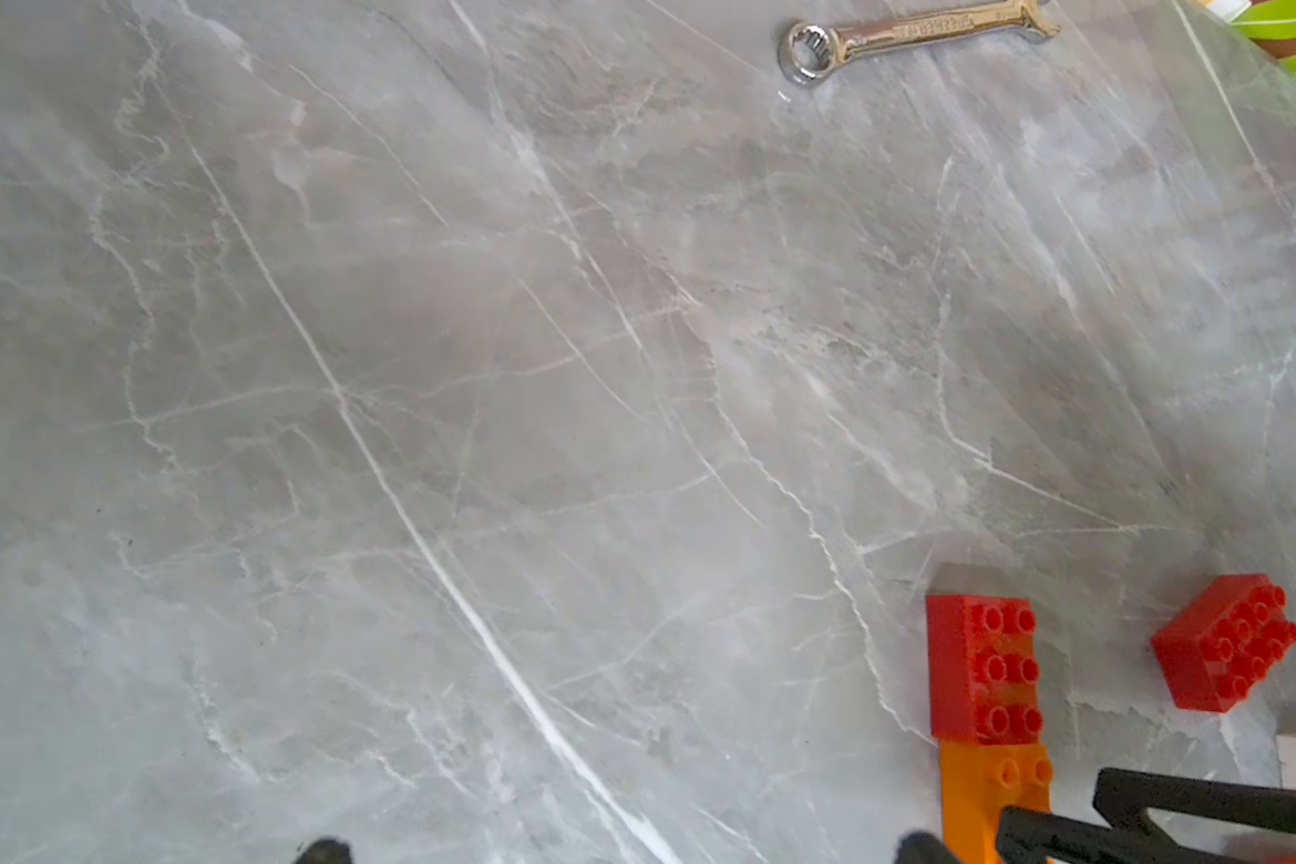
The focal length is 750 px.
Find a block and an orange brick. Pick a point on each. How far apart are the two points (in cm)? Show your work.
Block: pixel (1220, 647), depth ≈ 31.3 cm
Orange brick: pixel (991, 777), depth ≈ 25.5 cm
Offset in the image plane ≈ 12.8 cm
Depth offset = 31.3 - 25.5 = 5.8 cm
Total distance = √(offset in the image plane² + depth offset²) = √(12.8² + 5.8²) = 14.1 cm
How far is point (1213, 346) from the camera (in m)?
0.382
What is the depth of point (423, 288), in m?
0.228
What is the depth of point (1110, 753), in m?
0.306
